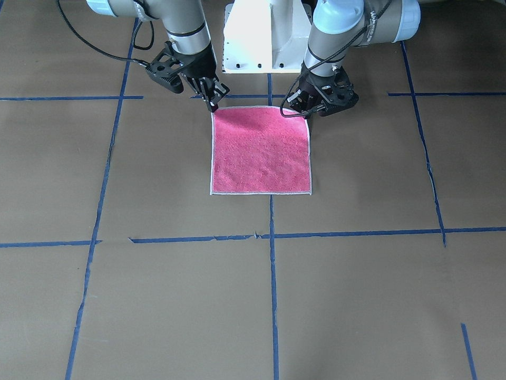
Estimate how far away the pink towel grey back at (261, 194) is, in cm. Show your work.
Physical span ~ 24.0 cm
Edge pixels: (211, 194), (311, 194)
Span in pixels = 311 - 211 = 100 px
Focal length ~ 360 px
Depth = focal length * physical span / span in pixels = 360 * 24.0 / 100 = 86.4 cm
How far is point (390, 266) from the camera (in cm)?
81.7
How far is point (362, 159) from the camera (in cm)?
92.6
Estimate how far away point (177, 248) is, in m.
0.814
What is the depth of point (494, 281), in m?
0.813
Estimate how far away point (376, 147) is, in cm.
94.3
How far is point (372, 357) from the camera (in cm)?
74.2
